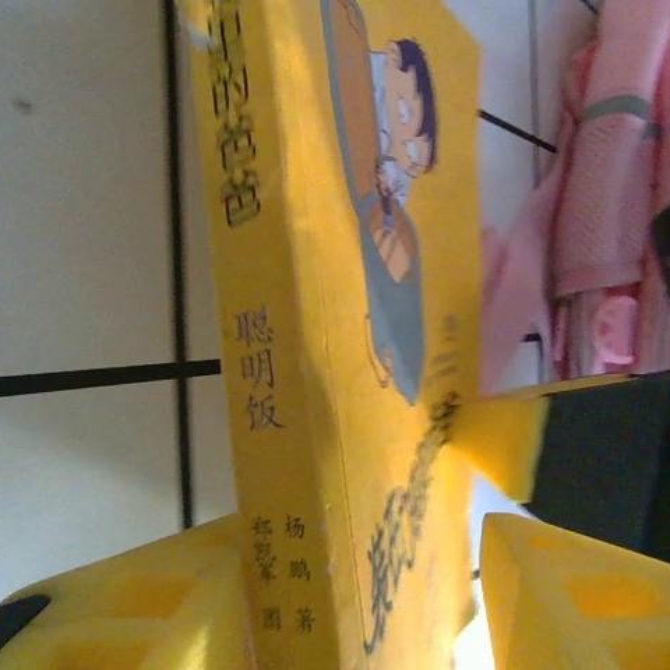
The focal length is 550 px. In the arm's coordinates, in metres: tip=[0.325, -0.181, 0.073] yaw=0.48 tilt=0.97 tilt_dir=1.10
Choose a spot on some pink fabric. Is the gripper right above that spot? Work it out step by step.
Pink fabric: pixel (574, 271)
Spot straight below the gripper: (179, 484)
Gap right in the picture ≈ 0.194 m
Gap up in the picture ≈ 0.074 m
Picture right, in the arm's axes = (cos(yaw), sin(yaw)) = (cos(0.48), sin(0.48)) = (0.887, 0.462)
Picture up, in the arm's axes = (-sin(yaw), cos(yaw)) = (-0.462, 0.887)
Move = gap right × picture right + gap up × picture up = 0.194 × (0.887, 0.462) + 0.074 × (-0.462, 0.887) = (0.138, 0.155) m
Target = tip + move = (0.325, -0.181) + (0.138, 0.155) = (0.463, -0.026) m
Length of the move = √(0.138² + 0.155²) = 0.208 m
Lined up (within 0.02 m)? 0.208 ≥ 0.02, so no
